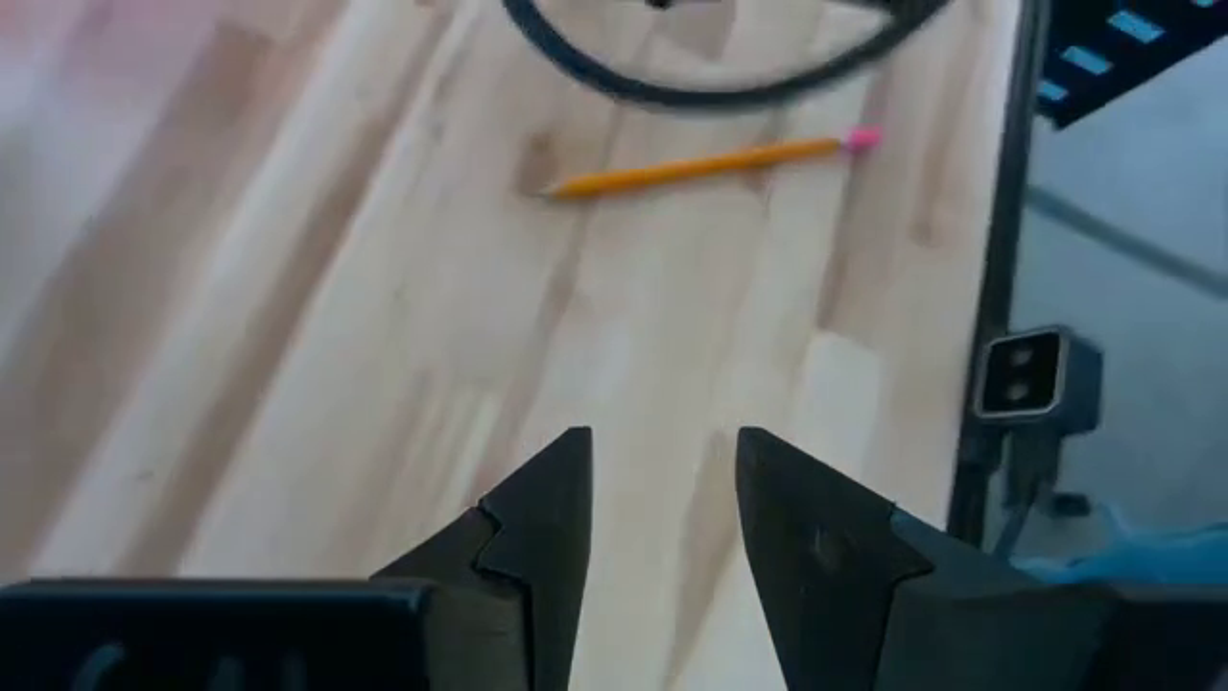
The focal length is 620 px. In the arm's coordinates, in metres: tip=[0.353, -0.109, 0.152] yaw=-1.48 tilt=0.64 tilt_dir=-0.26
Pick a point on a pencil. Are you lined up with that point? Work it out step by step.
Pencil: pixel (756, 156)
Where the gripper would land if lowered vertically: (546, 490)
Error right in the picture: about 0.105 m
Error up in the picture: about 0.169 m
Picture right, in the arm's axes = (cos(yaw), sin(yaw)) = (cos(-1.48), sin(-1.48)) = (0.091, -0.996)
Picture up, in the arm's axes = (-sin(yaw), cos(yaw)) = (0.996, 0.091)
Move = error right * picture right + error up * picture up = 0.105 * (0.091, -0.996) + 0.169 * (0.996, 0.091) = (0.178, -0.089) m
Target = tip + move = (0.353, -0.109) + (0.178, -0.089) = (0.531, -0.198) m
Distance to move = sqrt(0.178^2 + (-0.089)^2) = 0.199 m
Lined up (within 0.02 m)? 0.199 >= 0.02, so no
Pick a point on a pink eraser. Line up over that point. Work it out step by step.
Pink eraser: pixel (868, 135)
Where the gripper would land if lowered vertically: (546, 490)
Error right in the picture: about 0.173 m
Error up in the picture: about 0.192 m
Picture right, in the arm's axes = (cos(yaw), sin(yaw)) = (cos(-1.48), sin(-1.48)) = (0.091, -0.996)
Picture up, in the arm's axes = (-sin(yaw), cos(yaw)) = (0.996, 0.091)
Move = error right * picture right + error up * picture up = 0.173 * (0.091, -0.996) + 0.192 * (0.996, 0.091) = (0.207, -0.155) m
Target = tip + move = (0.353, -0.109) + (0.207, -0.155) = (0.560, -0.264) m
Distance to move = sqrt(0.207^2 + (-0.155)^2) = 0.259 m
Lined up before moving (within 0.02 m)? 0.259 >= 0.02, so no
